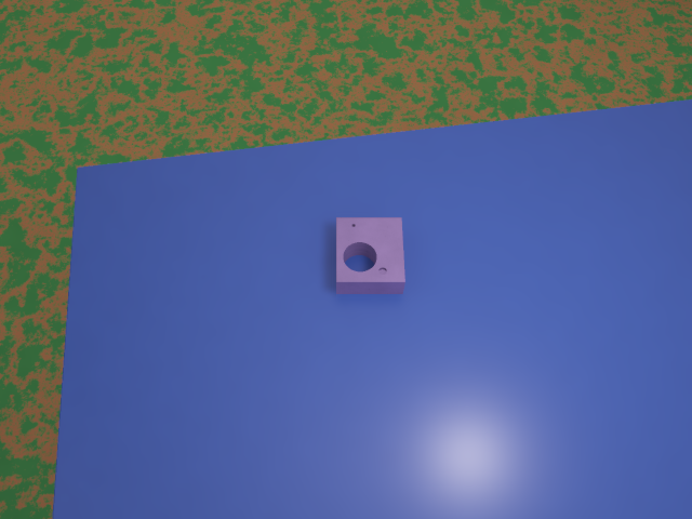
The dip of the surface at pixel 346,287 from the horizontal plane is 88°.
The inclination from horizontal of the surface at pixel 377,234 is 0°.
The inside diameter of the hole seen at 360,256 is 46 mm.
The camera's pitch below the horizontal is 61°.
